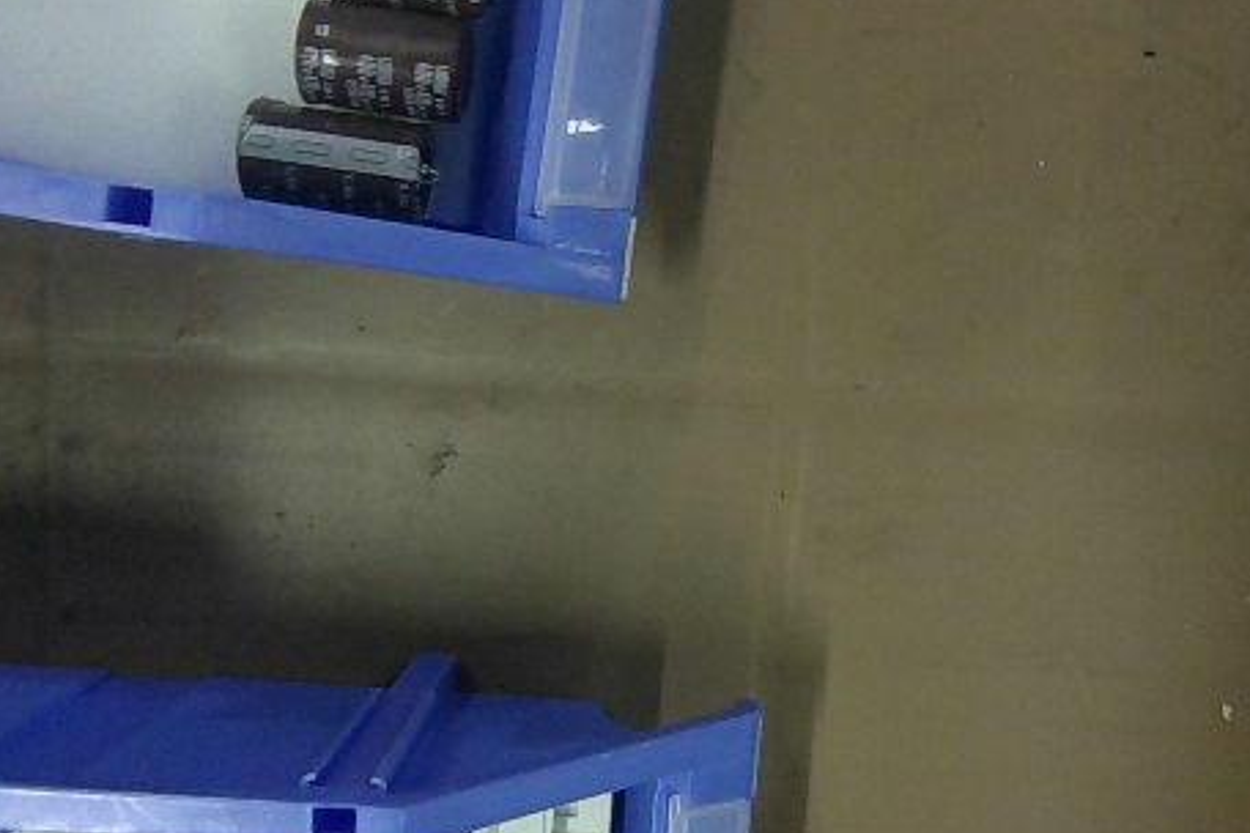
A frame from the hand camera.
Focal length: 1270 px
<question>Is the cells's width bigger than 1 cm? Answer yes or no.</question>
<answer>yes</answer>
<question>How long is the cells, as best you can tell (cm)?</question>
<answer>5.1 cm</answer>
<question>Compute the depth of the switch bin in camera coordinates. [cm]</question>
<answer>33.3 cm</answer>
<question>what is distance of the cells to the camera
[cm]</question>
<answer>36.8 cm</answer>
